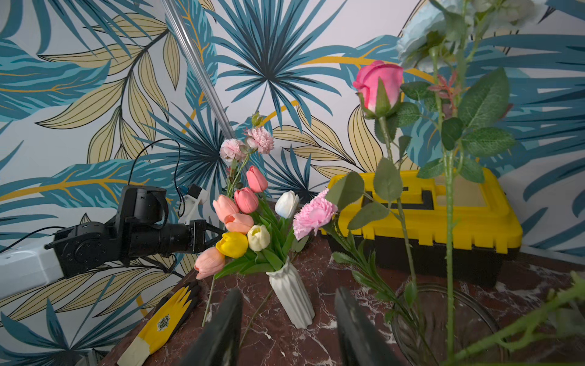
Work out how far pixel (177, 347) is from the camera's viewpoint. 53.5 cm, roughly.
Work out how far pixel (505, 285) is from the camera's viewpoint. 40.8 cm, roughly.
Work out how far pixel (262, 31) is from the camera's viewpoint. 57.9 cm, roughly.
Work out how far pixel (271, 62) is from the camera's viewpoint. 61.6 cm, roughly.
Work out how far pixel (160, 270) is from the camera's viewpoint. 74.7 cm, roughly.
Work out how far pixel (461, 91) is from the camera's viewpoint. 21.5 cm, roughly.
